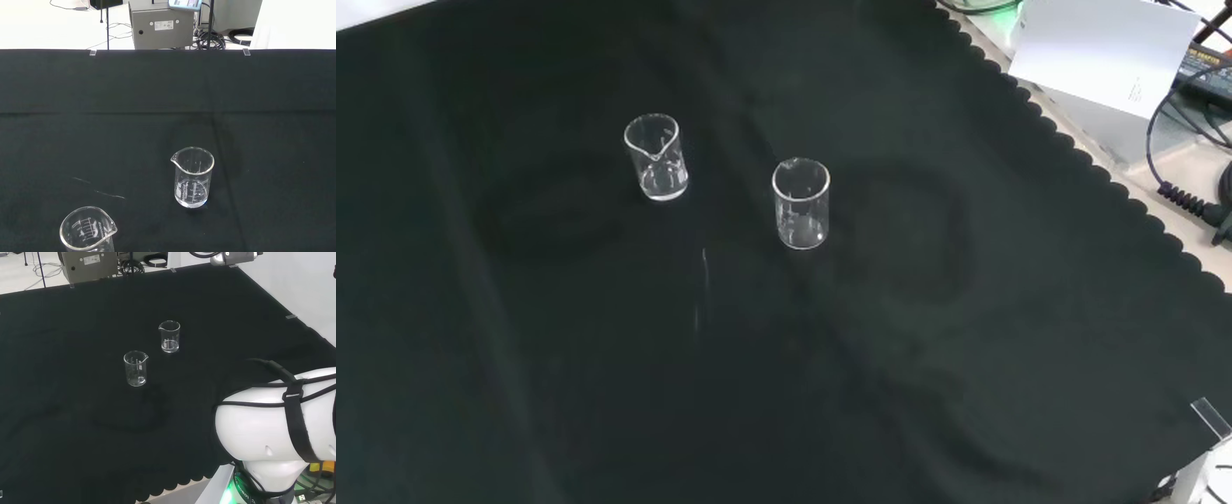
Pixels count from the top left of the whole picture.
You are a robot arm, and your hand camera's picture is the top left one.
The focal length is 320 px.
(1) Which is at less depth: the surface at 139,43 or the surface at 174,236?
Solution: The surface at 174,236
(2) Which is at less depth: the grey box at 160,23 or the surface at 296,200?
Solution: The surface at 296,200
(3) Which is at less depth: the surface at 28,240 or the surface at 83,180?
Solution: The surface at 28,240
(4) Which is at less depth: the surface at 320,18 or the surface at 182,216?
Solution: The surface at 182,216
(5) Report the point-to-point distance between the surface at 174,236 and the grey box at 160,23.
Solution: Approximately 191.1 centimetres
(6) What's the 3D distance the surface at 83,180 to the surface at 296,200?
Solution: Approximately 41.1 centimetres
